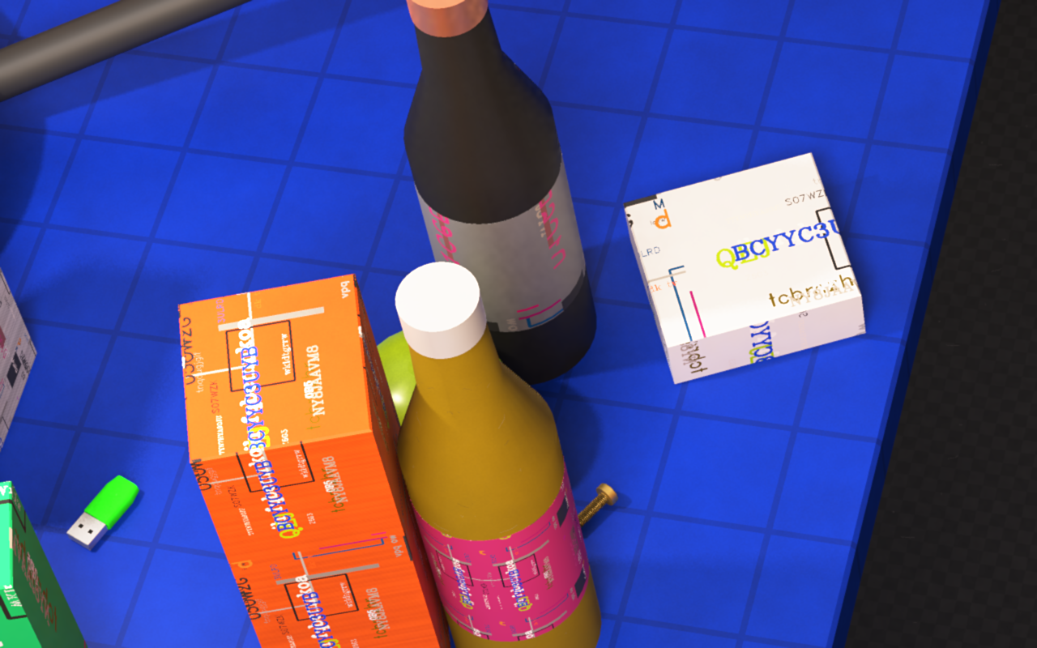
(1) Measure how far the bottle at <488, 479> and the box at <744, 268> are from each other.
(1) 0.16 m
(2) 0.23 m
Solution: (2) 0.23 m
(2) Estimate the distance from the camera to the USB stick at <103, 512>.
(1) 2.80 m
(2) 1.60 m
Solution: (2) 1.60 m
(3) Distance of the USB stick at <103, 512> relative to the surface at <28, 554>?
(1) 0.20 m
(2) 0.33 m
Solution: (1) 0.20 m
